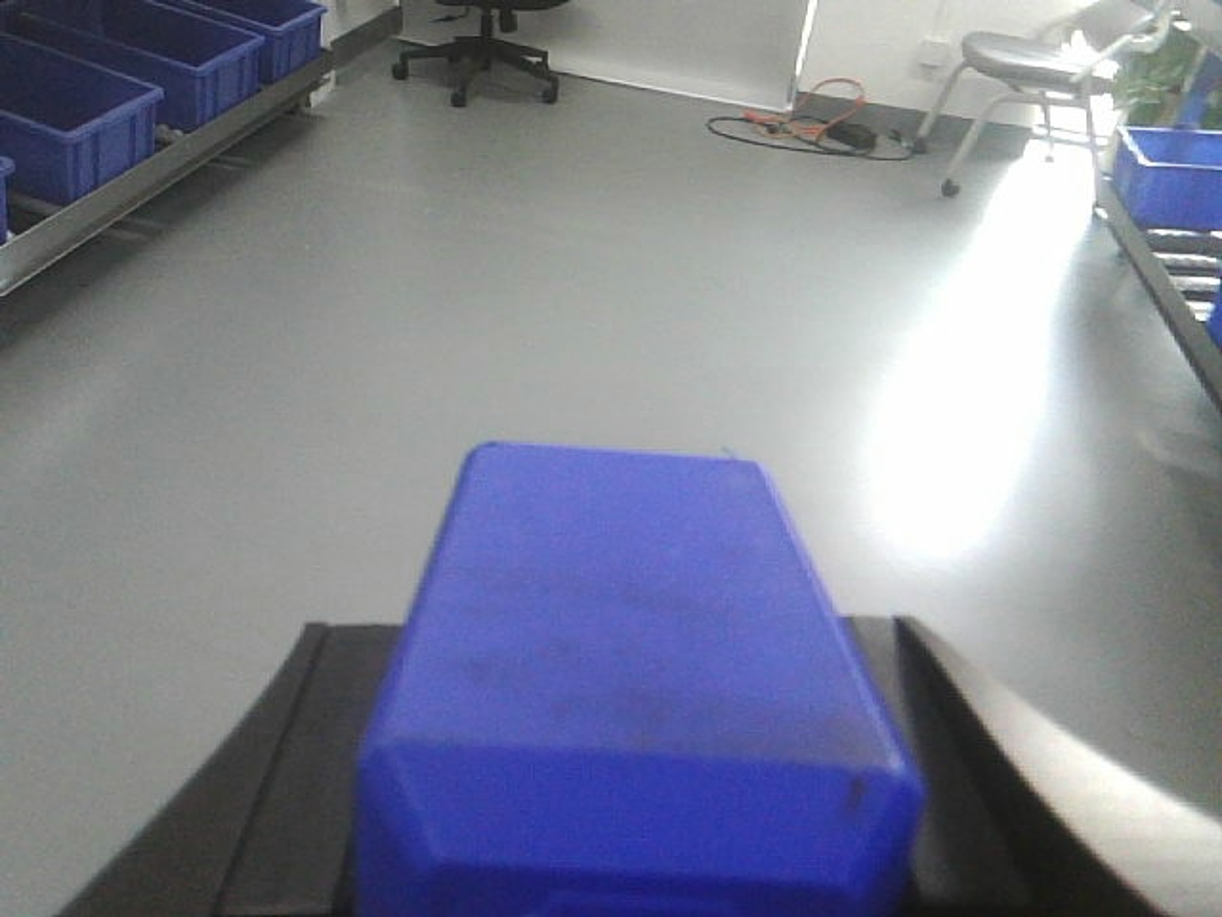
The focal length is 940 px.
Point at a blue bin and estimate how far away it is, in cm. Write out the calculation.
Pixel: (631, 721)
Endpoints: (384, 681), (869, 681)
Size in the image = 869 - 384 = 485 px
True size: about 4.0 cm
Distance from the camera = focal length * true size / size in the image = 940 * 4.0 / 485 = 7.8 cm
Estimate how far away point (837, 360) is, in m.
2.208
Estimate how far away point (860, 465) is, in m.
1.880
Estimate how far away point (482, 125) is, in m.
3.277
